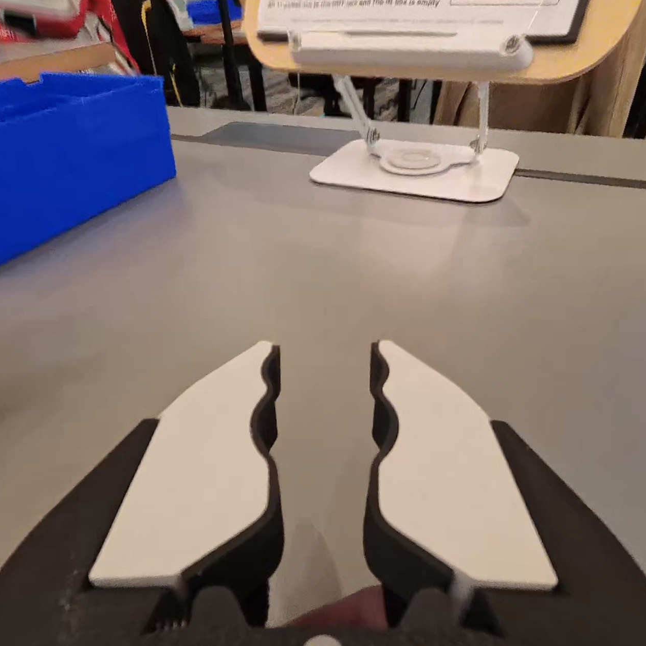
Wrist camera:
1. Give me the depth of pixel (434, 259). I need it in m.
approx. 0.362 meters
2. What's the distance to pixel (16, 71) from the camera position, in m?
approx. 0.737 meters
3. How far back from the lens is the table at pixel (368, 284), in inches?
approx. 13.3 inches
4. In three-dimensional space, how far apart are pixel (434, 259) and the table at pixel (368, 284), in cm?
approx. 6.8 centimeters
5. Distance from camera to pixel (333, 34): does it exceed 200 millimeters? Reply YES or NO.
YES
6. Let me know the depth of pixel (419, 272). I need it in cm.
approx. 34.8 centimeters
